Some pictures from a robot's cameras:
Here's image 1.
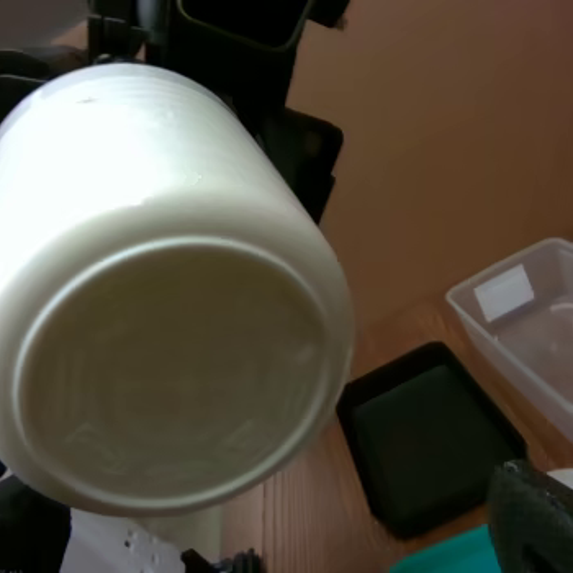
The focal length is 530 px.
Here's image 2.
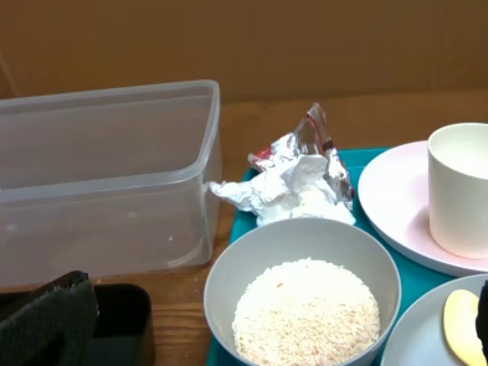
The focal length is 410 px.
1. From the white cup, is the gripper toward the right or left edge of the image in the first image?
right
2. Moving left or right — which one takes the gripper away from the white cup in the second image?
left
